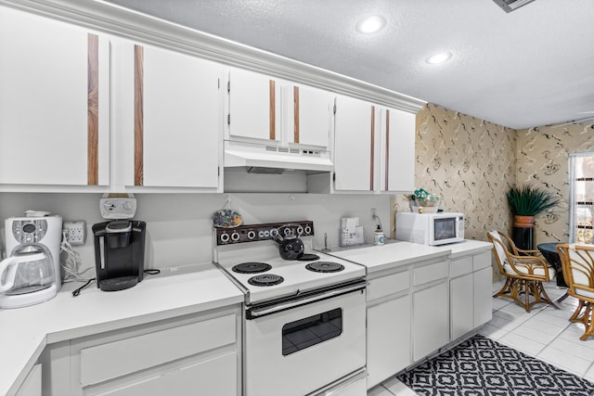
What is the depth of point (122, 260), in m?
1.435
